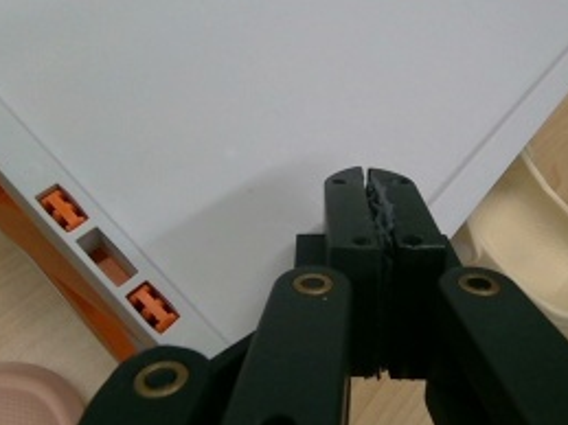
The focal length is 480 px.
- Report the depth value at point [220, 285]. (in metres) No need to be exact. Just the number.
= 0.10
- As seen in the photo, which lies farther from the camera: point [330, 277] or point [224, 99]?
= point [224, 99]
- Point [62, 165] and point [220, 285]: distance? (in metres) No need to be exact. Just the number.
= 0.04
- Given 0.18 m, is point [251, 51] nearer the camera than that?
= yep
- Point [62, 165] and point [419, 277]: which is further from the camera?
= point [62, 165]
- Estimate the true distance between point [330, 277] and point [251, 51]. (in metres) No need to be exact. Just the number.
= 0.08
